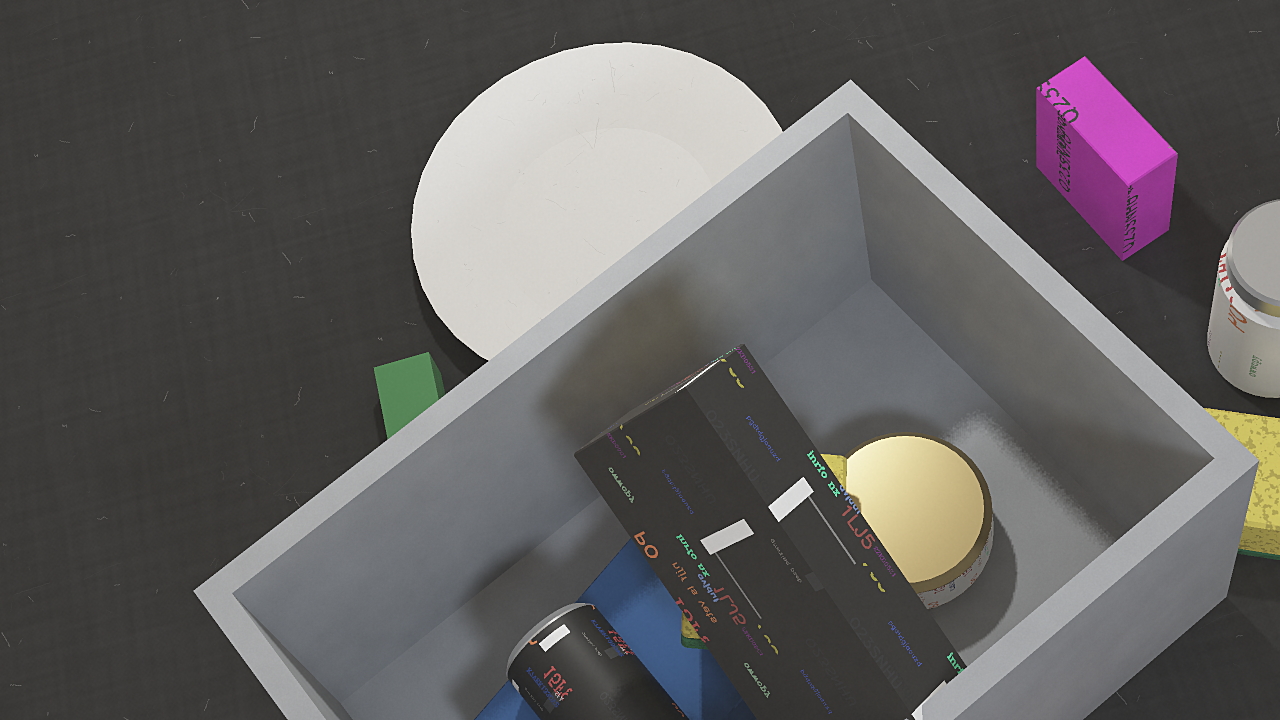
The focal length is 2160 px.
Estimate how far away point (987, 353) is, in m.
1.064
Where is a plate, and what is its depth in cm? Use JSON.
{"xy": [570, 178], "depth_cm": 120.5}
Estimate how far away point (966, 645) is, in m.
1.053
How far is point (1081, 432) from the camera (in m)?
1.022
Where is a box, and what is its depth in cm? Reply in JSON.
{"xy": [768, 551], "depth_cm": 87.8}
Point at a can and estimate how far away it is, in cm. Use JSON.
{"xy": [924, 510], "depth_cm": 105.0}
